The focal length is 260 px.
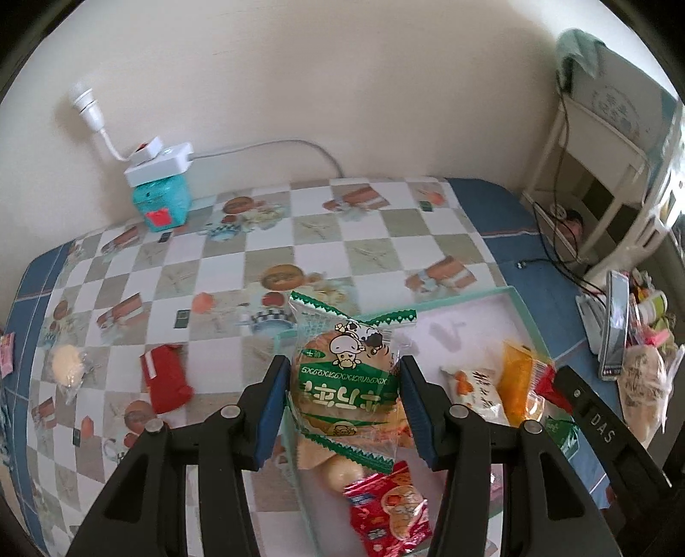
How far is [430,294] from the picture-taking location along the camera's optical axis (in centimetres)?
31.0

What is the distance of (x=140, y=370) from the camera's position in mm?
234

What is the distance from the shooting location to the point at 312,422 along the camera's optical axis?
0.338ft

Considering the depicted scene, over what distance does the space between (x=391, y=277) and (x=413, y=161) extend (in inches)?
10.46

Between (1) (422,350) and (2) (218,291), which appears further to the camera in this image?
(2) (218,291)

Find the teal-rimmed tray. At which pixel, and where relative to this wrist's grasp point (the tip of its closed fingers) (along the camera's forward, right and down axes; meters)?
[466, 302], offset (0.158, 0.149, -0.026)

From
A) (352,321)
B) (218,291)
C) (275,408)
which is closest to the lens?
(275,408)

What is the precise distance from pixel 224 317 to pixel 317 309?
0.20 meters

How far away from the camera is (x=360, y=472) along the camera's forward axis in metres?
0.17

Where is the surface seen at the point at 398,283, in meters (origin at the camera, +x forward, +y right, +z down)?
(0.314, 0.069, -0.013)

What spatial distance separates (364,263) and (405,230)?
9.3 centimetres

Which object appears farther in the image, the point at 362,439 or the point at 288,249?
the point at 288,249

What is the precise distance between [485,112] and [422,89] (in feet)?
0.47

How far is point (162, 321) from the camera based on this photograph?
271 millimetres

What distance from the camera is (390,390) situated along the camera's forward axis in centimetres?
10.5

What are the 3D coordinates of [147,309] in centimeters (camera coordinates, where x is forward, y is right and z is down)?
(27.9, -25.6, 2.0)

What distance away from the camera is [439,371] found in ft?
0.84

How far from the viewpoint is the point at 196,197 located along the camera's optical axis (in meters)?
0.40

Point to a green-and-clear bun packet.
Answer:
(344,377)
